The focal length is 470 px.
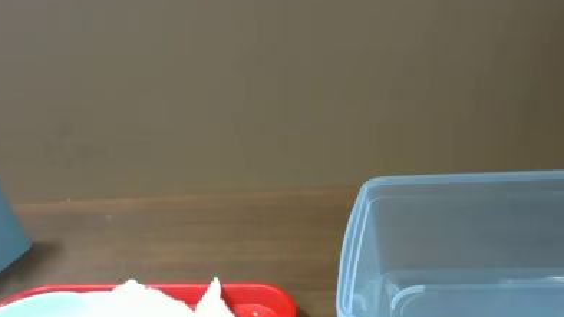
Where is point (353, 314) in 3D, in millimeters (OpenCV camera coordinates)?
(37, 80, 230)

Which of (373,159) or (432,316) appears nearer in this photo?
(432,316)

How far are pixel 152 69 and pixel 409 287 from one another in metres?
0.422

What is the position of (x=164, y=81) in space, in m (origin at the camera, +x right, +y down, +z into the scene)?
(-0.150, -0.098, 0.624)

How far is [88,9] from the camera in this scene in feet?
1.995

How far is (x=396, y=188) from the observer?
1.222ft

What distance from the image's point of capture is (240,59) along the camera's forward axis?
1.939 ft

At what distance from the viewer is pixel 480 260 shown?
38.7 centimetres

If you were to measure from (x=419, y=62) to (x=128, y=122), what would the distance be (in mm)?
392

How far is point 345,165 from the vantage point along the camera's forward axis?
2.023ft

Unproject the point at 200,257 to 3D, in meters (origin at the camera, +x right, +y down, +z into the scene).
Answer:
(-0.089, 0.109, 0.513)

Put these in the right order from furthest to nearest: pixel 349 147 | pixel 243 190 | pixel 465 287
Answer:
pixel 243 190 → pixel 349 147 → pixel 465 287

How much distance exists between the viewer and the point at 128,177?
695 millimetres

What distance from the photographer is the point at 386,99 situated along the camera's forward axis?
0.571m

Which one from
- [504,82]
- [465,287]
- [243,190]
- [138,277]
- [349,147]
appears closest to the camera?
[465,287]

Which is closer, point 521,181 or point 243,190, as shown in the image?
point 521,181

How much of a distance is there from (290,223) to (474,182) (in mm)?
250

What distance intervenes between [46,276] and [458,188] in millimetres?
445

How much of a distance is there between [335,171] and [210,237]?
18.7cm

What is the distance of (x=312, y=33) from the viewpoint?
0.560m

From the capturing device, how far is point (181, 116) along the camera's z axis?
0.639 m

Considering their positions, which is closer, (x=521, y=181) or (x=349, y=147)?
(x=521, y=181)

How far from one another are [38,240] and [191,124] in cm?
24.7
